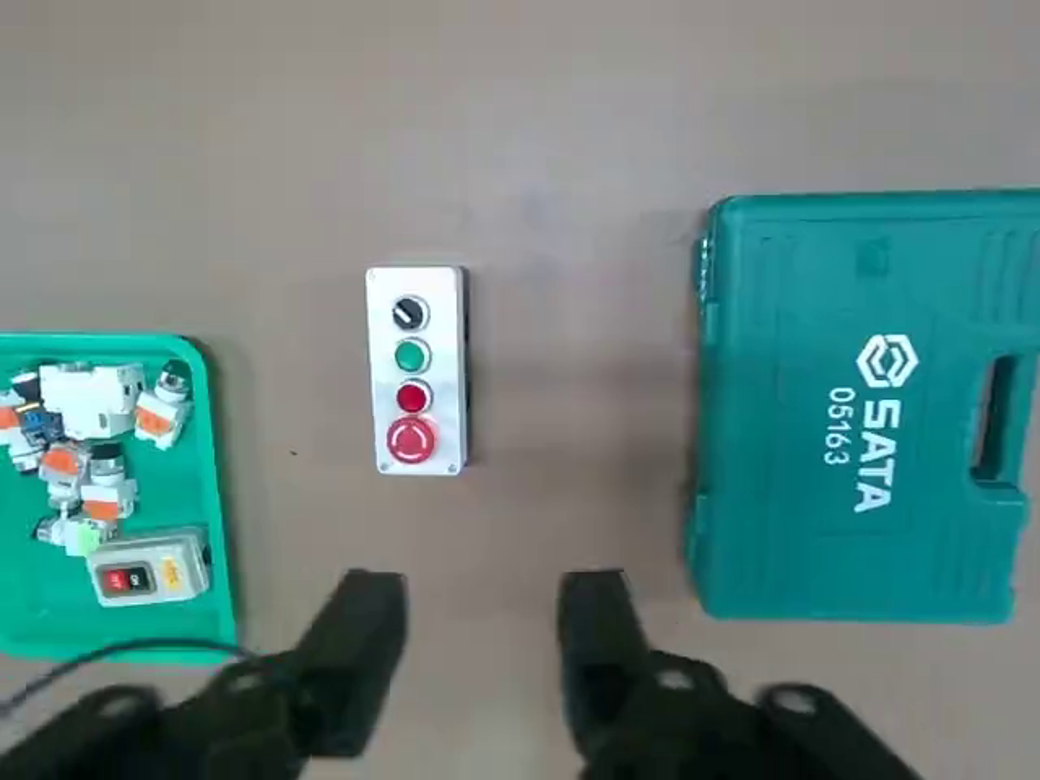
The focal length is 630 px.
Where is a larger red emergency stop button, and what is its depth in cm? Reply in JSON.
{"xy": [410, 437], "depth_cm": 50.3}
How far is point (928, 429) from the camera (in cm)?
48.0
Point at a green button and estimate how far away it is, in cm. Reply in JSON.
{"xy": [410, 356], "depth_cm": 49.4}
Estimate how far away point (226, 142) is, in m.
0.542
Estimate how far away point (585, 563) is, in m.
0.600
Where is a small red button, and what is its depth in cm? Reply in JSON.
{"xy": [413, 394], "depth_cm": 50.0}
